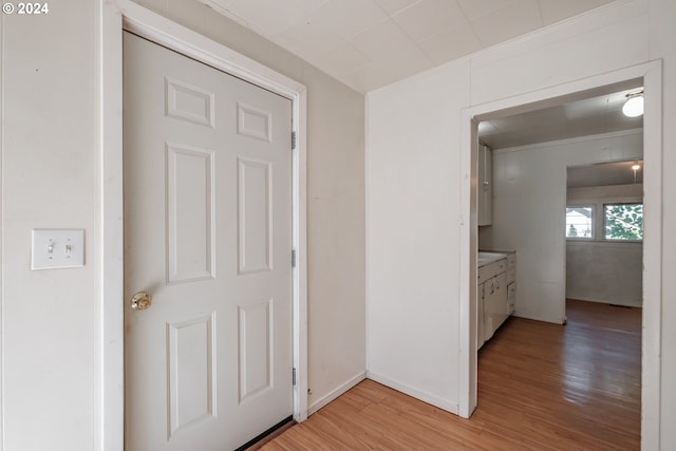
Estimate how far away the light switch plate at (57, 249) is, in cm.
105.3
